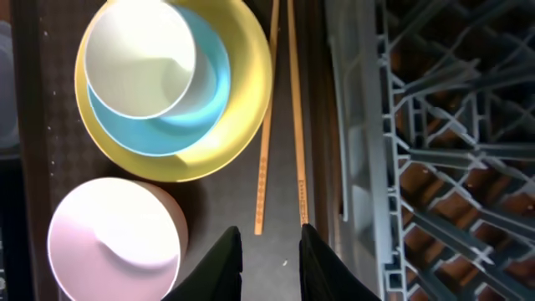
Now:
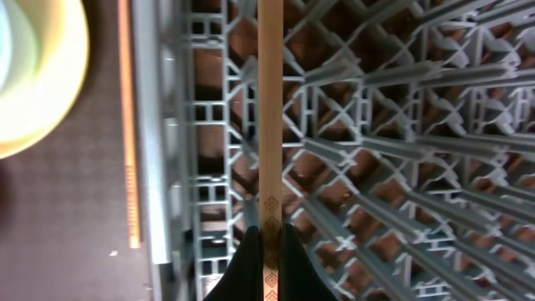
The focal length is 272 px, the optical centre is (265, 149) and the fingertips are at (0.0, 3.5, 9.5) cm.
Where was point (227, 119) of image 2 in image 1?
[394, 130]
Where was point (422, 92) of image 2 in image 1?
out of view
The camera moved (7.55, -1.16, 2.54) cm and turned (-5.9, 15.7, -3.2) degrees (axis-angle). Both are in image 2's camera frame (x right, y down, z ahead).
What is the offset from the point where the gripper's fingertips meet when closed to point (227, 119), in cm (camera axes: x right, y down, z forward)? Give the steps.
In image 1: (394, 130)
Lens distortion: small
Without the rotation = (394, 130) rotated by (5.9, -15.7, 3.2) degrees = (314, 109)
Parallax in x = 314 − 227 = 87 px
Pixels from centre = 314 − 265 = 49 px
Depth = (focal length × move right − pixels from centre × move ahead) ÷ parallax = (272 × 7.55 − 49 × 2.54) ÷ 87 = (2053.6 − 124.46) ÷ 87 = 1929.14 ÷ 87 = 22.2 cm
Right of the camera = (x − centre x) × depth ÷ focal length = (227 − 265) × 22.2 ÷ 272 = -3.1 cm
Down from the camera = (y − centre y) × depth ÷ focal length = (119 − 149) × 22.2 ÷ 272 = -2.4 cm
From the fingertips = (right, down, depth) − fingertips = (-3.1, -2.4, 22.2) − (0.0, 3.5, 9.5) = (-3.1, -5.9, 12.7) cm
Would the fingertips close on that exact spot? no
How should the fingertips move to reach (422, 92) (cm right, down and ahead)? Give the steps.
In image 1: out of view, so can't triangulate
Depth ≈ 24.3 cm
Right of the camera ≈ 14.2 cm
Down from the camera ≈ -5.1 cm
From the fingertips = (right, down, depth) − fingertips = (14.2, -5.1, 24.3) − (0.0, 3.5, 9.5) = (14.2, -8.6, 14.8) cm
Would the fingertips close on that exact spot? no
